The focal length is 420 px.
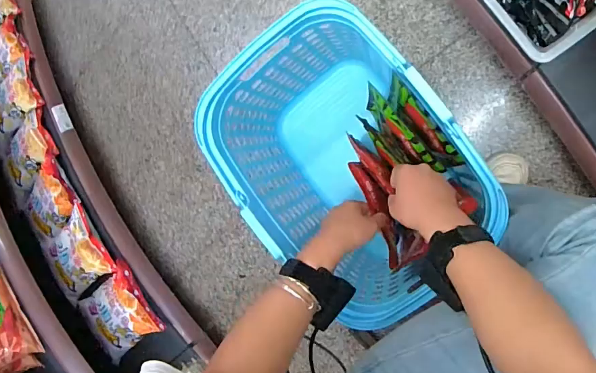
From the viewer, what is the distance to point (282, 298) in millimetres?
423

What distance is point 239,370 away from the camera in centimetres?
36.2

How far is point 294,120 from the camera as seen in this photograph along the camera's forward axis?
83.6 cm

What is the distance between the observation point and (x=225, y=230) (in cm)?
93.1

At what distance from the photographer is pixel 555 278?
32.1 cm

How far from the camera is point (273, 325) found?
39.4 cm

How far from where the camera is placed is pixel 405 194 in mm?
457

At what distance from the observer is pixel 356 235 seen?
50.9 centimetres

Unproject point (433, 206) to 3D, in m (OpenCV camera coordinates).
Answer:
(0.143, 0.022, 0.427)

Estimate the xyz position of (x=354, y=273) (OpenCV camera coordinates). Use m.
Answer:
(0.090, 0.145, 0.687)

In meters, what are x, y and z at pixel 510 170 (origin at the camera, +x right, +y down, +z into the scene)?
(0.380, -0.029, 0.685)

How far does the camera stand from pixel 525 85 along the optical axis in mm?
630

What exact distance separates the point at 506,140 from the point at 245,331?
62.1cm
